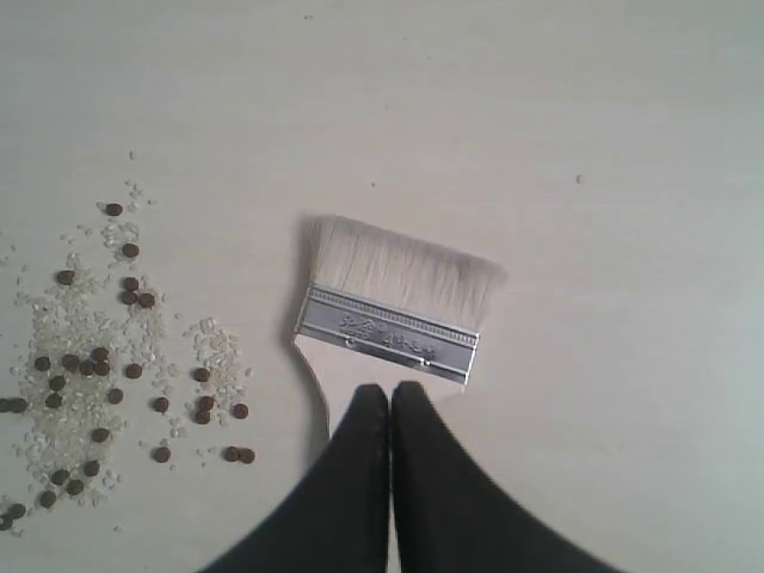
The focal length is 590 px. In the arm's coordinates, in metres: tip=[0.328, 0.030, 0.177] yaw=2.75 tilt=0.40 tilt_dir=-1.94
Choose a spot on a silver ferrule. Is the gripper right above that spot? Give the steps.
Silver ferrule: at (336, 316)
Going straight down, the gripper lands at: (379, 345)
Offset right in the image ≈ -0.023 m
Offset up in the image ≈ 0.014 m
Image right, in the arm's axes = (cos(yaw), sin(yaw)) = (cos(2.75), sin(2.75)) = (-0.924, 0.382)
Image up, in the arm's axes = (-sin(yaw), cos(yaw)) = (-0.382, -0.924)
Move = offset right × image right + offset up × image up = -0.023 × (-0.924, 0.382) + 0.014 × (-0.382, -0.924) = (0.016, -0.022) m
Goal = tip + move = (0.328, 0.030) + (0.016, -0.022) = (0.344, 0.008) m
Length of the move = √(0.016² + (-0.022)²) = 0.027 m
Lined up (within 0.02 m)? 0.027 ≥ 0.02, so no
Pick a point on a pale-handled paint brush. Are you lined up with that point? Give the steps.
Pale-handled paint brush: at (394, 310)
Going straight down, the gripper lands at: (379, 345)
Offset right in the image ≈ 0.008 m
Offset up in the image ≈ 0.017 m
Image right, in the arm's axes = (cos(yaw), sin(yaw)) = (cos(2.75), sin(2.75)) = (-0.924, 0.382)
Image up, in the arm's axes = (-sin(yaw), cos(yaw)) = (-0.382, -0.924)
Move = offset right × image right + offset up × image up = 0.008 × (-0.924, 0.382) + 0.017 × (-0.382, -0.924) = (-0.014, -0.013) m
Goal = tip + move = (0.328, 0.030) + (-0.014, -0.013) = (0.314, 0.017) m
Length of the move = √((-0.014)² + (-0.013)²) = 0.019 m
Lined up (within 0.02 m)? 0.019 < 0.02, so yes
